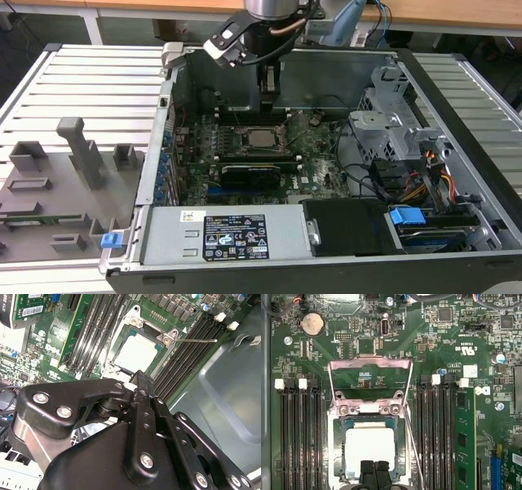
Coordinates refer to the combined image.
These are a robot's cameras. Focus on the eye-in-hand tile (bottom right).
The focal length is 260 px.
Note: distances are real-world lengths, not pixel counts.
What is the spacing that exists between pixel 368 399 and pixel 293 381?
69 mm

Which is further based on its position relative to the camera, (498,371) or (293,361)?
(498,371)

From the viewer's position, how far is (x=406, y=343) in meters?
0.24

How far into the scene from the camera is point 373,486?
124 mm

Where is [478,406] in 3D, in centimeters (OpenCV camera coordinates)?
(7.9, 1.2, 25.0)

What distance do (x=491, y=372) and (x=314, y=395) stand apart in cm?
16.4

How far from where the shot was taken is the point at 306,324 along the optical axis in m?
0.22

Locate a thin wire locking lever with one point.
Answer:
(413,441)

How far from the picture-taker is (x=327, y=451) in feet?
0.77

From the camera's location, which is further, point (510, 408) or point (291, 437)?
point (510, 408)

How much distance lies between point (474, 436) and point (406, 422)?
0.188 ft

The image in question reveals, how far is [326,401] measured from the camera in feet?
0.76

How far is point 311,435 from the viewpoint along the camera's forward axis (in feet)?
0.76

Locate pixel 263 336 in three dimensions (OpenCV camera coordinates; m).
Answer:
(-0.113, -0.049, 0.213)

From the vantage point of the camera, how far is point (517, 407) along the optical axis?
0.25 meters

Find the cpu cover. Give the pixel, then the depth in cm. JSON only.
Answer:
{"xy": [369, 366], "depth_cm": 23.6}

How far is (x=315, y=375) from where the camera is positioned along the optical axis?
0.755 feet

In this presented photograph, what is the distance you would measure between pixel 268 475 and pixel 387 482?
5.93 inches
